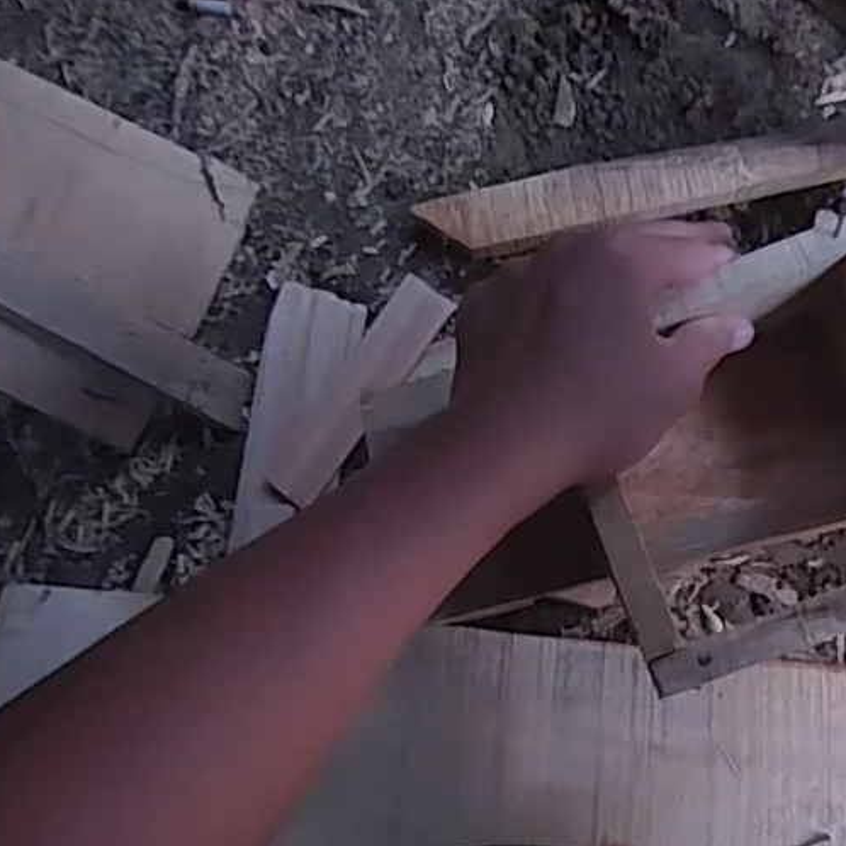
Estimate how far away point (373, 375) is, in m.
0.564
